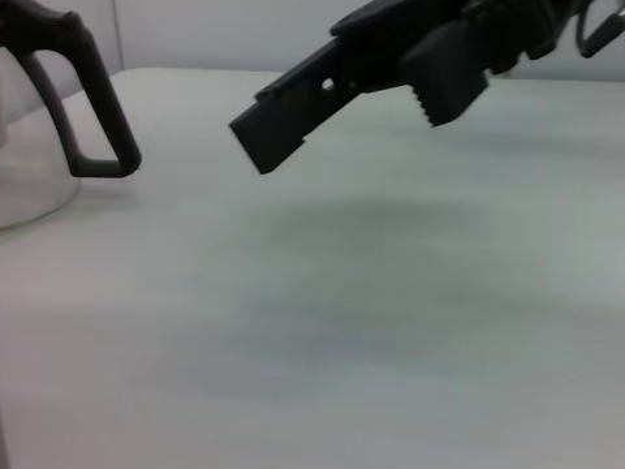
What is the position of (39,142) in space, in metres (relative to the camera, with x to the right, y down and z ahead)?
(-0.197, -0.066, 0.586)

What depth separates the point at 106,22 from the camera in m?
0.810

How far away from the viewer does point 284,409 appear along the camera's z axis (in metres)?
0.290

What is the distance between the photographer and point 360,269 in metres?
0.391

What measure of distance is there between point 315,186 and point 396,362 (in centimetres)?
20.1

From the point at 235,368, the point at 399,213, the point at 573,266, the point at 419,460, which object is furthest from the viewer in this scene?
the point at 399,213

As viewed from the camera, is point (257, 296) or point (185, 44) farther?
point (185, 44)

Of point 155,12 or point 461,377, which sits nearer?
point 461,377

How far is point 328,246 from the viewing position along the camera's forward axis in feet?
1.364

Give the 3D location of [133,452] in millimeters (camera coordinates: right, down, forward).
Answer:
(-61, 74, 272)

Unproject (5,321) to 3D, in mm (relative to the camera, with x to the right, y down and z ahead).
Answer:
(-135, 39, 357)

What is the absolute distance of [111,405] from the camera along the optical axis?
11.68 inches

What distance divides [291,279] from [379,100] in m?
0.328

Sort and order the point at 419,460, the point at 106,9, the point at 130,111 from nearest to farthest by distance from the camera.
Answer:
the point at 419,460 < the point at 130,111 < the point at 106,9

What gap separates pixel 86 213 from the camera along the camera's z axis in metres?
0.469

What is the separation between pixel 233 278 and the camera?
38.7cm

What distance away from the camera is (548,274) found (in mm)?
378

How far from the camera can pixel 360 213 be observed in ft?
1.490

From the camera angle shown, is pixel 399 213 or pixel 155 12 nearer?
pixel 399 213

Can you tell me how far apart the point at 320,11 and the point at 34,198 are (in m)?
0.381

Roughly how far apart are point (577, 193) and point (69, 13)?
0.302m

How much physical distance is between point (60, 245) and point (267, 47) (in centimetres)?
42.3

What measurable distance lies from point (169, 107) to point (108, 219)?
0.780 feet
